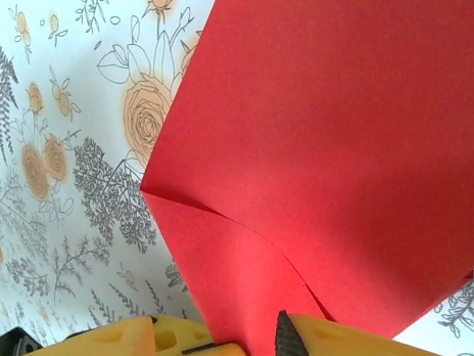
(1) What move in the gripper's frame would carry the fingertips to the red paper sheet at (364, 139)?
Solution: Right 0.038 meters; up 0.038 meters; forward 0.028 meters
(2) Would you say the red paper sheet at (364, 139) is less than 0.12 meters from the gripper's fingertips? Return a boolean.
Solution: True
